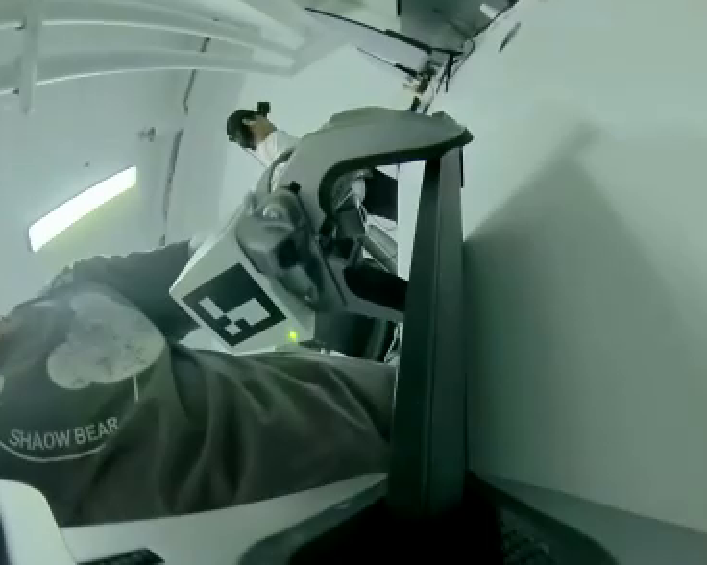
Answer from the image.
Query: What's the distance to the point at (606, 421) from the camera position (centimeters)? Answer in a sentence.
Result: From the viewpoint of this photo, the point at (606, 421) is 7.6 cm away.
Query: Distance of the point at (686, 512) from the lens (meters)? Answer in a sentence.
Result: From where the picture was taken, the point at (686, 512) is about 0.032 m away.
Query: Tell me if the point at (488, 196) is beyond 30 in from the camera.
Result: No.
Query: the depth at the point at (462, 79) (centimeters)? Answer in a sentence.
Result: The estimated depth of the point at (462, 79) from the camera is 67.8 cm.
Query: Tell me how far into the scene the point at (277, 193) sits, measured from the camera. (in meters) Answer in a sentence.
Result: From where the picture was taken, the point at (277, 193) is about 0.179 m away.
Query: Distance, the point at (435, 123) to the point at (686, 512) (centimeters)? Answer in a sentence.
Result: Between the point at (435, 123) and the point at (686, 512), the distance is 19.5 cm.
